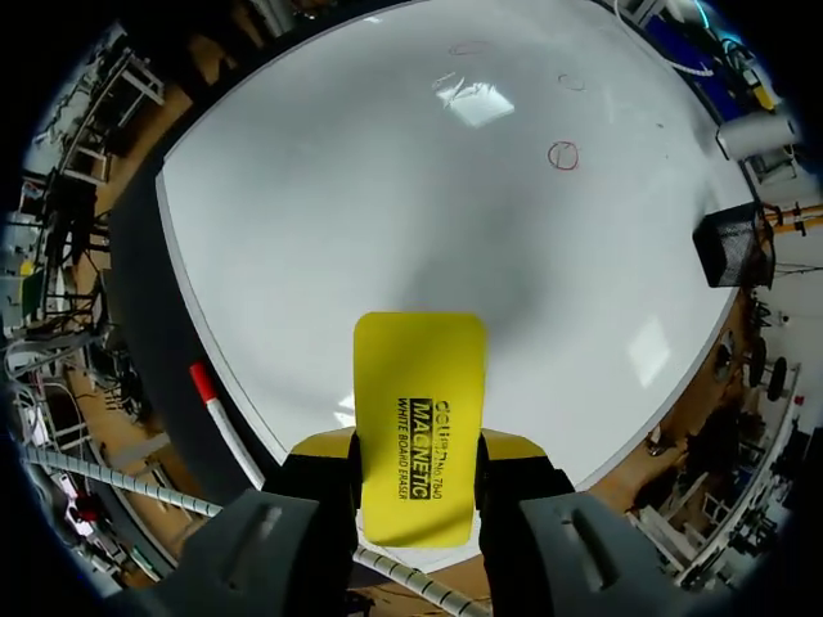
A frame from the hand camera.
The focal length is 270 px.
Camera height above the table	185 mm
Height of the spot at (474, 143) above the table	0 mm
